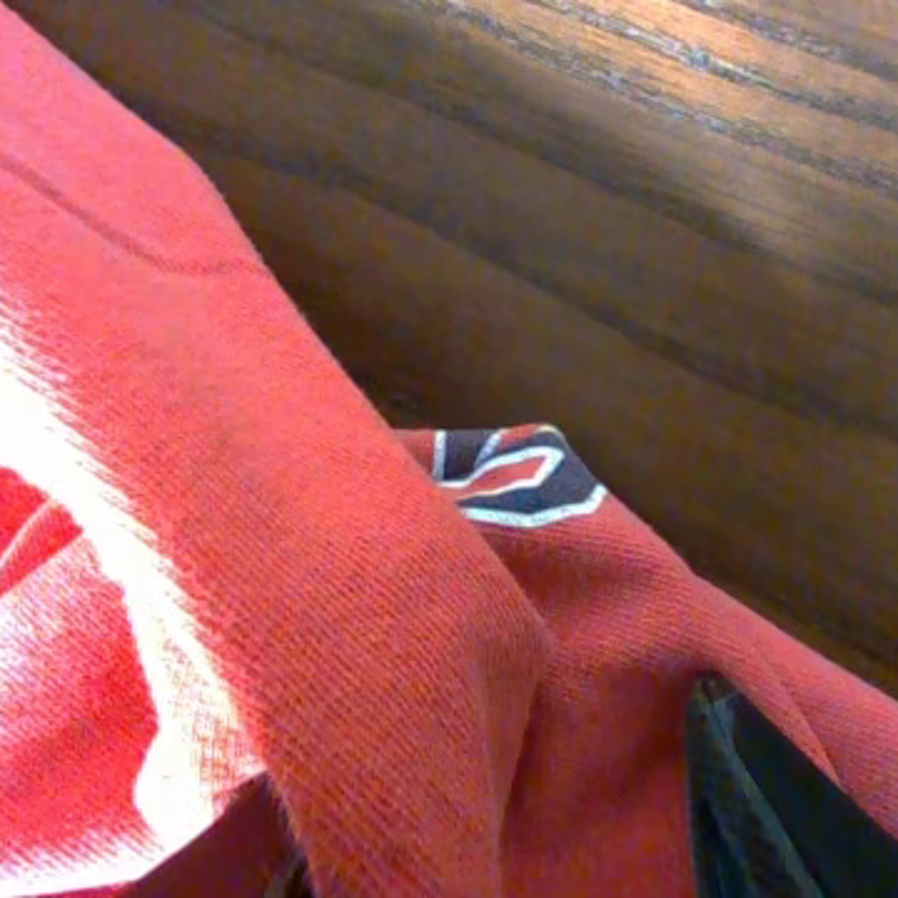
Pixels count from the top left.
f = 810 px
Should the jaws be shifted right to match up with the red fabric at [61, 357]? Yes or no?
No.
